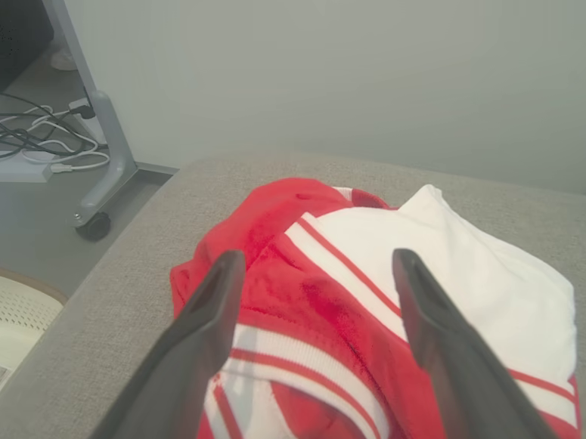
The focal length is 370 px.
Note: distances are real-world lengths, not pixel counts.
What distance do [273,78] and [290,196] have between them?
1.497 feet

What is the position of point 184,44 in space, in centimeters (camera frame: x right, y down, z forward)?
(-16.2, -26.5, 57.9)

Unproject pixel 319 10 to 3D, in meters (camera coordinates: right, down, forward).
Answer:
(0.036, -0.277, 0.495)

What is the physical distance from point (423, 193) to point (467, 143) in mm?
428

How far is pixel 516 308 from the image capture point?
15.8 cm

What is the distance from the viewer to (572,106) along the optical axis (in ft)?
1.59

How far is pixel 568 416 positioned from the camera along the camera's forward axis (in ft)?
0.45

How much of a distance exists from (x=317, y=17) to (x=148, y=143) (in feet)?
1.38

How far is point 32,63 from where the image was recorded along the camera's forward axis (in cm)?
138.0

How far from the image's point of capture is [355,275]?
0.15 meters

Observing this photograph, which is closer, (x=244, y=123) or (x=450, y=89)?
(x=450, y=89)

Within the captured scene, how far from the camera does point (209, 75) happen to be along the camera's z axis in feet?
1.99

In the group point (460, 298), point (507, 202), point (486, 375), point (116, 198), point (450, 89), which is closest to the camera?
point (486, 375)

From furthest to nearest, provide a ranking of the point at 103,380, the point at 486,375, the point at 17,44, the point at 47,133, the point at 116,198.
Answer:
the point at 17,44 > the point at 47,133 > the point at 116,198 > the point at 103,380 > the point at 486,375

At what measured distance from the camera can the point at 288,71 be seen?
56.5 centimetres

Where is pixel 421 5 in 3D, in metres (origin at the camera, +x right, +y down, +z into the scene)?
(0.162, -0.271, 0.458)

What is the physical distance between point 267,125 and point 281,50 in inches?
5.27

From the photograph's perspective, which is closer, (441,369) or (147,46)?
(441,369)

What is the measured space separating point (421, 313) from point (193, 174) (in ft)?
0.96

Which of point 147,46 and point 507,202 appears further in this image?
point 147,46

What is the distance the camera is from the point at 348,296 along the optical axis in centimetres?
13.4

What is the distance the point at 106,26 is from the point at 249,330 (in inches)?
24.80

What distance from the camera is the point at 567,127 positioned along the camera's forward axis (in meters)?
0.51
